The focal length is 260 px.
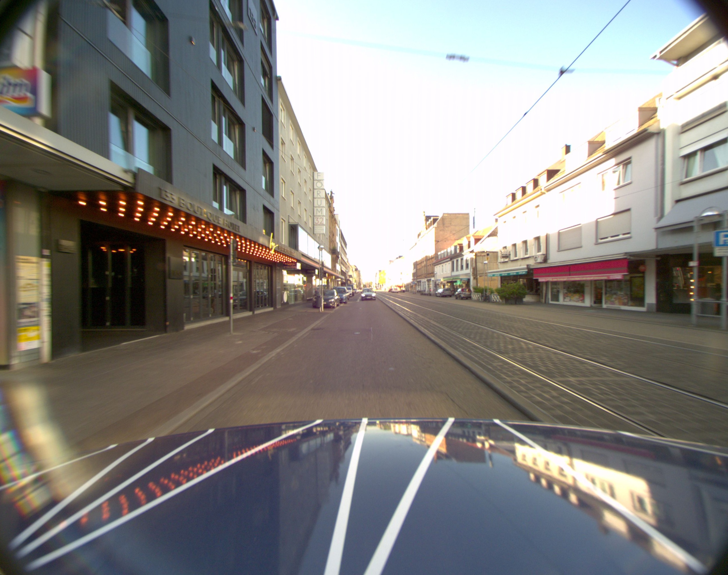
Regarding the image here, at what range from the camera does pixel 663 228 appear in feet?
44.1

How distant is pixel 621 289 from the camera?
16.7 metres

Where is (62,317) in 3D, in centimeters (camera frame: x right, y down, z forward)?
(-638, 57, 539)

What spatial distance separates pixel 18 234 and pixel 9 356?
7.24 ft

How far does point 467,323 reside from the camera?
1138 centimetres

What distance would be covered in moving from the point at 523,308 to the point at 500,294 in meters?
2.75

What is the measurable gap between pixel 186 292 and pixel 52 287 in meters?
4.15

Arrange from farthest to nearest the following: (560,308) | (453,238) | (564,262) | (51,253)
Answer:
1. (453,238)
2. (564,262)
3. (560,308)
4. (51,253)

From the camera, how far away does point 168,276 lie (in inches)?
325

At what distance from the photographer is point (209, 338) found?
8407 millimetres

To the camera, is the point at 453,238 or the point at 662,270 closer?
the point at 662,270

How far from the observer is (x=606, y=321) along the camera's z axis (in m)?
12.7

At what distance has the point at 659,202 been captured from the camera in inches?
575

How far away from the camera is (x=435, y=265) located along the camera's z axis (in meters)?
60.7

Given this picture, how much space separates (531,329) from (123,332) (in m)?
14.0

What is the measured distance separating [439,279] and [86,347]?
57.2 metres

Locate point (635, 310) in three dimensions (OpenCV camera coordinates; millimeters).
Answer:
(16608, 1239, 15737)

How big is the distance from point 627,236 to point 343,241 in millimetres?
63344

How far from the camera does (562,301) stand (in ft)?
70.8

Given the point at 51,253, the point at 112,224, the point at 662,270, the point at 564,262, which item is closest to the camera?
the point at 51,253

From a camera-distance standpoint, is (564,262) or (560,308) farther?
(564,262)

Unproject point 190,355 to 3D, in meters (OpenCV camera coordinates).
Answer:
(-4.35, 1.63, 6.36)

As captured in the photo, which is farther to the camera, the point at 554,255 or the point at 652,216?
the point at 554,255
